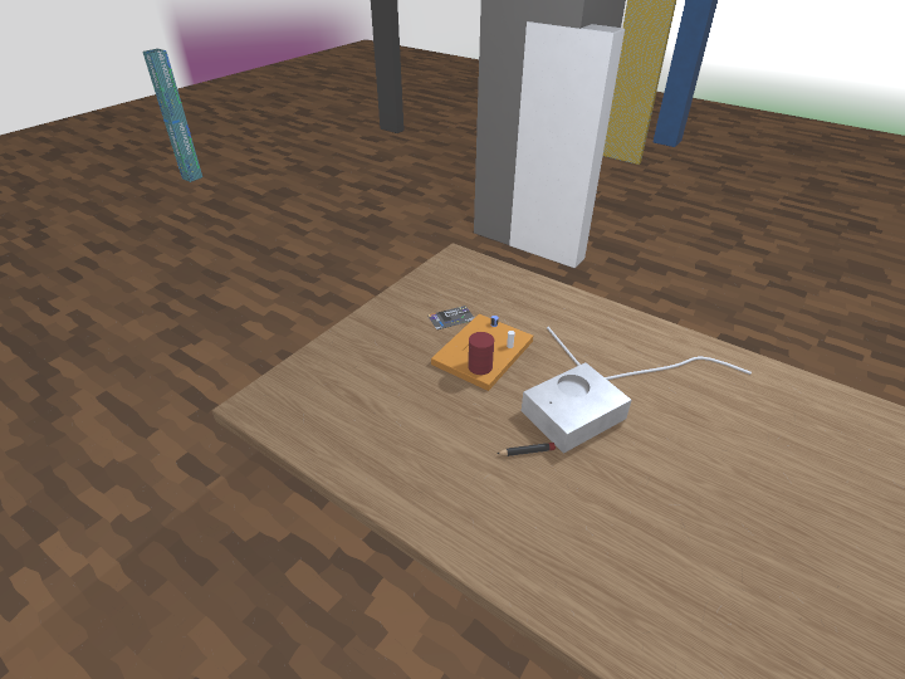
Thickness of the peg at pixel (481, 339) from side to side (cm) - 4.4 centimeters
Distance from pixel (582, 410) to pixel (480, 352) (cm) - 19.6 centimeters
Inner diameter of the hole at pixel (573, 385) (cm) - 5.4 centimeters
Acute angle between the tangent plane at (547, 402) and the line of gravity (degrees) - 89°
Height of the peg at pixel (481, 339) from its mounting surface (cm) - 6.3 centimeters
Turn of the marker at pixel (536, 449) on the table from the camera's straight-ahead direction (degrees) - 80°
